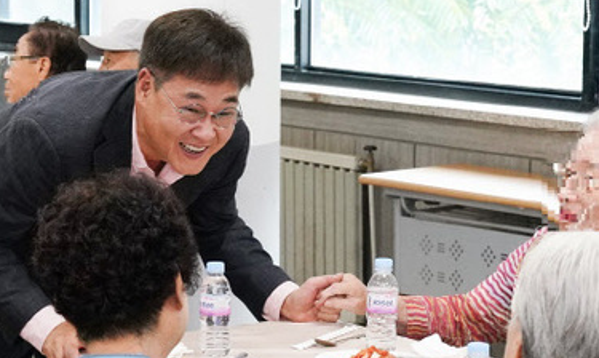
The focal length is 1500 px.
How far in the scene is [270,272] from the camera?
391cm

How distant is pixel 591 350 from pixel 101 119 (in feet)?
5.64

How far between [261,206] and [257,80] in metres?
0.45

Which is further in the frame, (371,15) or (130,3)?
(371,15)

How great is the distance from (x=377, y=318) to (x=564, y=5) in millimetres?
2813

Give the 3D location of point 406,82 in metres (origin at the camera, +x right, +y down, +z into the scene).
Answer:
(0.48, -0.43, 6.70)

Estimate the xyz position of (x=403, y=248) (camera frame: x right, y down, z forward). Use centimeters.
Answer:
(42, 28, 605)

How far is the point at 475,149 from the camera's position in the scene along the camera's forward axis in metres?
6.24

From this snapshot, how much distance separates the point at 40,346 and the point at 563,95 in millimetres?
3263

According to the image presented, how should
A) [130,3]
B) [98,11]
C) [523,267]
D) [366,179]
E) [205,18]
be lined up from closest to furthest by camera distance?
[523,267] → [205,18] → [130,3] → [366,179] → [98,11]

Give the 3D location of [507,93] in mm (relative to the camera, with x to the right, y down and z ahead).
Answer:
(876, -361, 6296)

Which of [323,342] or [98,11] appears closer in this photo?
[323,342]

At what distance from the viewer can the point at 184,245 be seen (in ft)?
8.52

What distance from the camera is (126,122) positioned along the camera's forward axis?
3.61 m

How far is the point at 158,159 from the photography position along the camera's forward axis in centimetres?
364

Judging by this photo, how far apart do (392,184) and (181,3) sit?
4.63 ft

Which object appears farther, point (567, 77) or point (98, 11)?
point (98, 11)

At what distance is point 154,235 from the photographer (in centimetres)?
255

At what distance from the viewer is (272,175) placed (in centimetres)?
515

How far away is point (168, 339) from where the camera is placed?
255 cm

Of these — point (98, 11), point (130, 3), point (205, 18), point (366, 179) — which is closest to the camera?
point (205, 18)

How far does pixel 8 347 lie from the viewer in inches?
149

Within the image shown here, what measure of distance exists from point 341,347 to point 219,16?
840 mm
